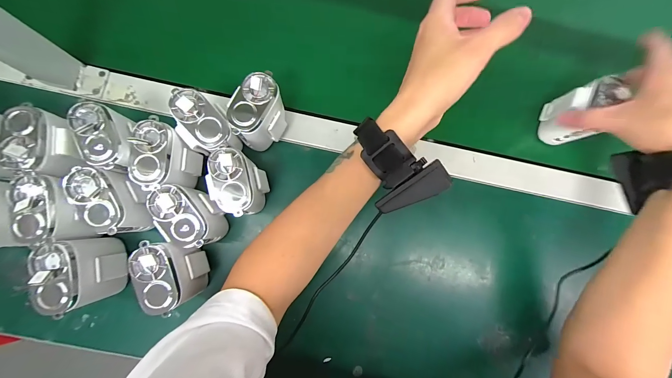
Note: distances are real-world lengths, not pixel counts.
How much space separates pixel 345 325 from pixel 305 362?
64 millimetres

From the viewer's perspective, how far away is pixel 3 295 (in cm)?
36.0

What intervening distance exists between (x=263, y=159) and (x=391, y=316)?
26.5 cm

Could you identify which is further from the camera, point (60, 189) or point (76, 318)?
point (76, 318)

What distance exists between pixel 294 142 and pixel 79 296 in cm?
27.5

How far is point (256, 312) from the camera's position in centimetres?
25.9

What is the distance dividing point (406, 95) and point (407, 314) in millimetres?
276

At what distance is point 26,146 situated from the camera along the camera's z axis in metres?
0.279

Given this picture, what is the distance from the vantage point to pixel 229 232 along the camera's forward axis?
1.197 feet

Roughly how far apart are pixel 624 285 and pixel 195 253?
17.54 inches

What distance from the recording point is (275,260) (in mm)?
269

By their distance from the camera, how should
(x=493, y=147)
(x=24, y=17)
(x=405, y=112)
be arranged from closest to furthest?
(x=405, y=112) < (x=24, y=17) < (x=493, y=147)

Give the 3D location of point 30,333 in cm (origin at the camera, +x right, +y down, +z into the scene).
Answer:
(-35.9, 17.0, 33.3)

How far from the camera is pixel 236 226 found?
1.228 feet

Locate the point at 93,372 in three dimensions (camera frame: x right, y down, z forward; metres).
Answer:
(-0.384, 0.290, 0.449)

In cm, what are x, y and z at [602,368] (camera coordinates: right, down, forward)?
(27.1, 18.2, 28.9)

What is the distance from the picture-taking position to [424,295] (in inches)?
14.65

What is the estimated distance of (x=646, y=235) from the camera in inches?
10.65

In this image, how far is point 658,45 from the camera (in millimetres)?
293

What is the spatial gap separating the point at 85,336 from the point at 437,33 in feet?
1.635

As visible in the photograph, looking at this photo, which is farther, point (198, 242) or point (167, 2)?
point (167, 2)

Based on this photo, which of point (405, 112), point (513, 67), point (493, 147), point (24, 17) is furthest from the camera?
point (493, 147)

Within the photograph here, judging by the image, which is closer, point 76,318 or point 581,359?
point 581,359
